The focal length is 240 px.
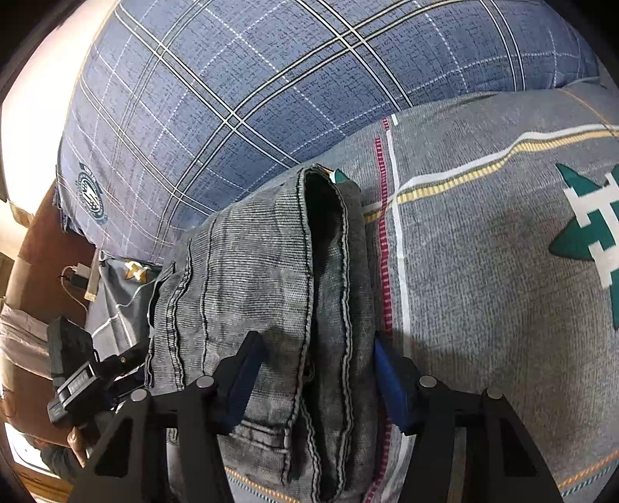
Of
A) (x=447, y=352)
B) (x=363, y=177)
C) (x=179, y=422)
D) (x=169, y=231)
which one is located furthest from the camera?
(x=169, y=231)

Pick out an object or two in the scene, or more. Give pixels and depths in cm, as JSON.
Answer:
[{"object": "jeans", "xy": [252, 279], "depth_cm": 12.0}, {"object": "blue plaid pillow", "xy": [271, 97], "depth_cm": 20.4}, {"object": "stacked hems", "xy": [329, 248], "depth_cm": 12.0}]

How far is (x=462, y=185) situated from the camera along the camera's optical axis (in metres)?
0.114

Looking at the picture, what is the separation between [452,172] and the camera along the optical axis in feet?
0.399

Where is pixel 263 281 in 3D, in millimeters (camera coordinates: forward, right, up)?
(118, -25, -5)

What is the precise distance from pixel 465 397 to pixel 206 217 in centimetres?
40.0

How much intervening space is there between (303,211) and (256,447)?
4.67 inches

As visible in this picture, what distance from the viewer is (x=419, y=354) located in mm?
99

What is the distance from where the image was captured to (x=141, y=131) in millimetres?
242

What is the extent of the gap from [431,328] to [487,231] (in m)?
0.057

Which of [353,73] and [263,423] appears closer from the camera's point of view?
[263,423]

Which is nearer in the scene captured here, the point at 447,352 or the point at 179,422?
the point at 179,422

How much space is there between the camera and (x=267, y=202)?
121 mm

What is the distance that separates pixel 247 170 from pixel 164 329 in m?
0.225

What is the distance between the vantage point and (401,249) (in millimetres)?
123

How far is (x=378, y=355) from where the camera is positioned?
0.323 feet

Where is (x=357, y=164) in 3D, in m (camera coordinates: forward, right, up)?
(0.183, 0.037, 0.089)

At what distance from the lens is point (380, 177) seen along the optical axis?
156 millimetres
